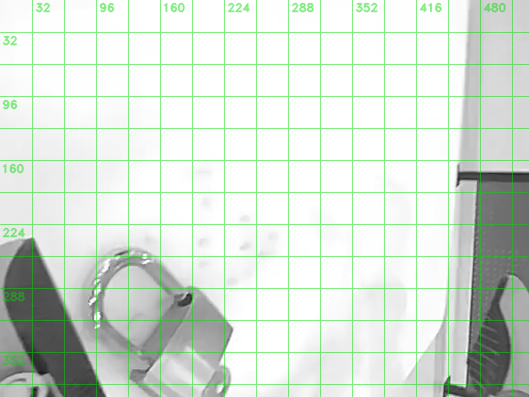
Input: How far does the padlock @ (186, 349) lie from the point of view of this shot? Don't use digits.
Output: one hundred ninety-seven millimetres
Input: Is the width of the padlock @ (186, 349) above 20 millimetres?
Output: yes
